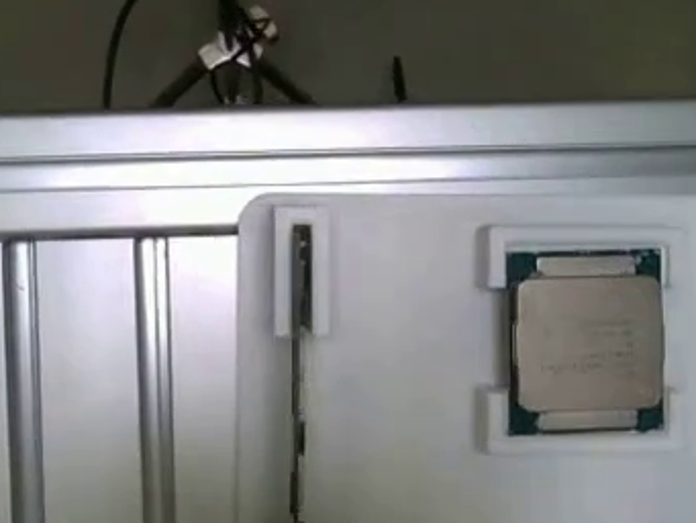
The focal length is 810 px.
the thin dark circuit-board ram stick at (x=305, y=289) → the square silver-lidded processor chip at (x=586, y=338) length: 0.082 m
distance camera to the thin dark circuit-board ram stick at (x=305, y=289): 0.215 m
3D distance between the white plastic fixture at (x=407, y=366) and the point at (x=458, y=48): 0.943 m
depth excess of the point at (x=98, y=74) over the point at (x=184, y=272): 0.814 m
